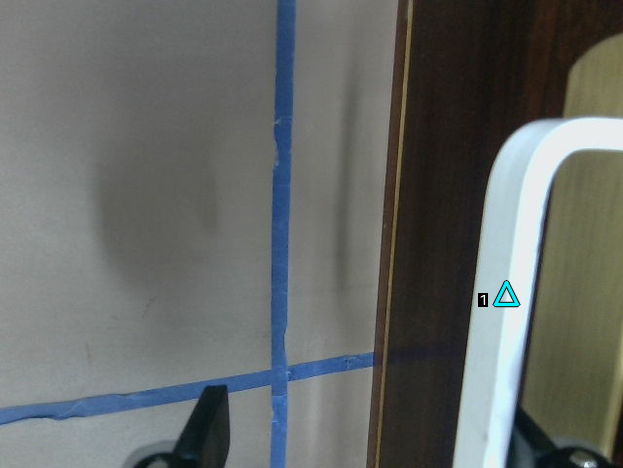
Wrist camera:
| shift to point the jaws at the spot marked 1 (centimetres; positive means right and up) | (+4.3, +4.4) |
